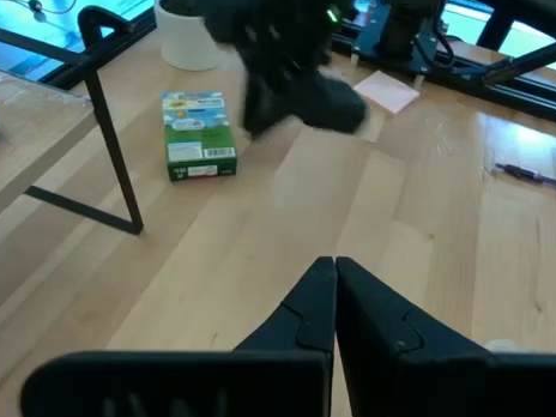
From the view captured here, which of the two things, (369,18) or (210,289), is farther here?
(369,18)

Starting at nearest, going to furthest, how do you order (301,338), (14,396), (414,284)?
(301,338), (14,396), (414,284)

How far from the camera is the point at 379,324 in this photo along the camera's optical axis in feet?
0.220

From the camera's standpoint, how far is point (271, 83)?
1.045 feet

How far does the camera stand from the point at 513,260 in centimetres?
39.7

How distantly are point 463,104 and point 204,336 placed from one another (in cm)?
50.4

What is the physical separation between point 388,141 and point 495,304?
0.238 m

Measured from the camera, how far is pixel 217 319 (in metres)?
0.329

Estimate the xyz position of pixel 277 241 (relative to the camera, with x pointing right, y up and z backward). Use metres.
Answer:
(0.000, -0.033, -0.386)

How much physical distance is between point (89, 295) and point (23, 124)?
0.154 m

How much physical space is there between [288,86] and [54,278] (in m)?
0.255

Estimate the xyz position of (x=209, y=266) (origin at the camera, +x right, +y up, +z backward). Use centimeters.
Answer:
(-6.3, -5.4, -36.1)

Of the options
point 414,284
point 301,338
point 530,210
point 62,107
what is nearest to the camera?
point 301,338

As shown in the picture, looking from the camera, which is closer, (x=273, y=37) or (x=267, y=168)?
(x=273, y=37)

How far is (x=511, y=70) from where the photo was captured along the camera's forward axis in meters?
0.545

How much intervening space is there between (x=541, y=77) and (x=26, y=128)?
0.751 meters

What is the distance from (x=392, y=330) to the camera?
0.213 feet

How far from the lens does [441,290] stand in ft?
1.203

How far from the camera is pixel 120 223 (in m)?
0.381

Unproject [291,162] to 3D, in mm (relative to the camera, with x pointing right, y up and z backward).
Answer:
(17, 54, -460)

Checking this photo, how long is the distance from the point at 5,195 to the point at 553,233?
1.682ft

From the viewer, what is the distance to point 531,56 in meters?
0.520

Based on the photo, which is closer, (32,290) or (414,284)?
(32,290)
